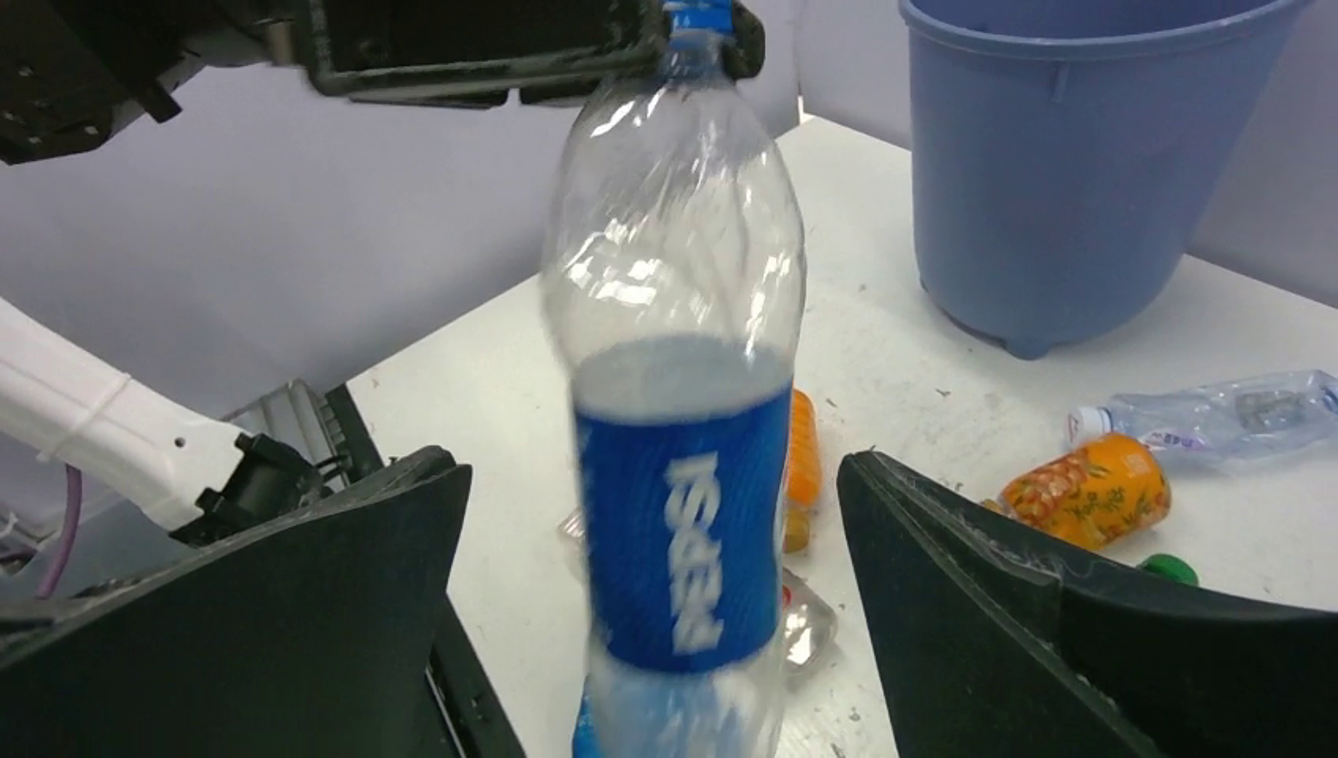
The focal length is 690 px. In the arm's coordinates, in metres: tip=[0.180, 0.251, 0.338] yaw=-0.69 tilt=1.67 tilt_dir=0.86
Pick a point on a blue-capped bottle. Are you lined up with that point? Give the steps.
Blue-capped bottle: pixel (676, 228)
Going straight down, the gripper lands at: (650, 462)
Gap right in the picture ≈ 0.014 m
Gap up in the picture ≈ 0.023 m
Picture right, in the arm's axes = (cos(yaw), sin(yaw)) = (cos(-0.69), sin(-0.69)) = (0.771, -0.637)
Picture up, in the arm's axes = (-sin(yaw), cos(yaw)) = (0.637, 0.771)
Move = gap right * picture right + gap up * picture up = 0.014 * (0.771, -0.637) + 0.023 * (0.637, 0.771) = (0.025, 0.009) m
Goal = tip + move = (0.180, 0.251) + (0.025, 0.009) = (0.205, 0.260) m
Length of the move = sqrt(0.025^2 + 0.009^2) = 0.027 m
Lined up (within 0.02 m)? 0.027 >= 0.02, so no
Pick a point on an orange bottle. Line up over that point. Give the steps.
Orange bottle: pixel (800, 485)
Going straight down, the gripper lands at: (650, 462)
Gap right in the picture ≈ 0.039 m
Gap up in the picture ≈ 0.203 m (measured in the arm's xy plane; from this camera angle, the point appears below the landing spot)
Picture right, in the arm's axes = (cos(yaw), sin(yaw)) = (cos(-0.69), sin(-0.69)) = (0.771, -0.637)
Picture up, in the arm's axes = (-sin(yaw), cos(yaw)) = (0.637, 0.771)
Move = gap right * picture right + gap up * picture up = 0.039 * (0.771, -0.637) + 0.203 * (0.637, 0.771) = (0.159, 0.132) m
Goal = tip + move = (0.180, 0.251) + (0.159, 0.132) = (0.339, 0.383) m
Length of the move = sqrt(0.159^2 + 0.132^2) = 0.207 m
Lined up to begin with (within 0.02 m)? 0.207 >= 0.02, so no
